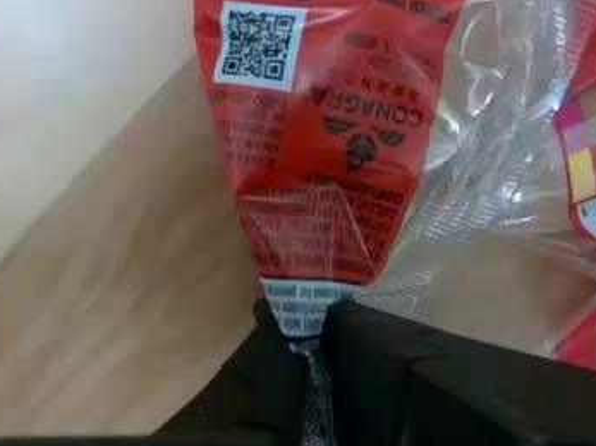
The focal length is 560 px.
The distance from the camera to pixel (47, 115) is 0.109 m.
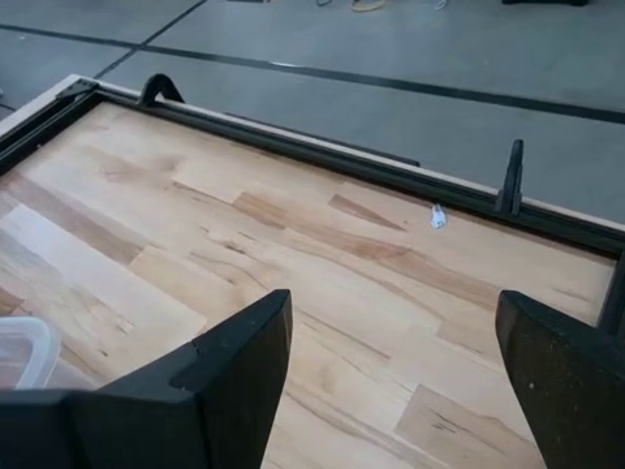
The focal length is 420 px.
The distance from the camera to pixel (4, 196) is 0.727 m.
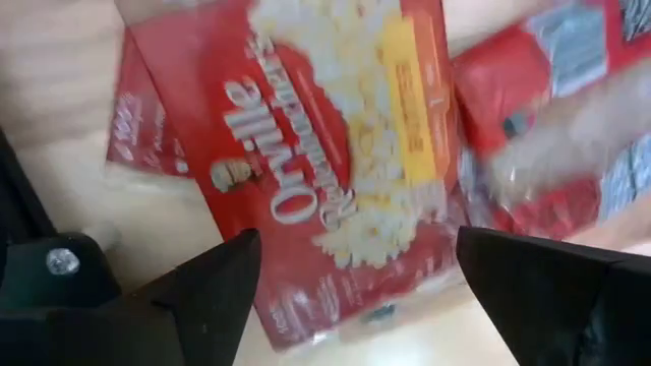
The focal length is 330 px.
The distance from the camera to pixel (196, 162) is 0.127 m.
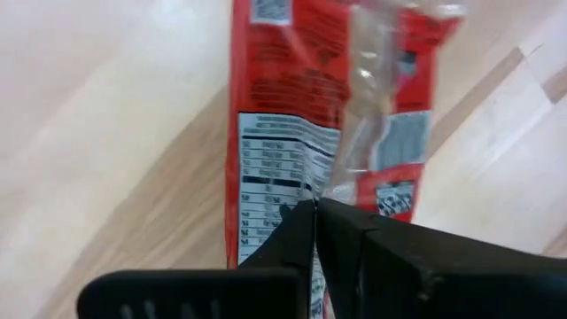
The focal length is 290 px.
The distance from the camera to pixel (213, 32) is 0.138 m.
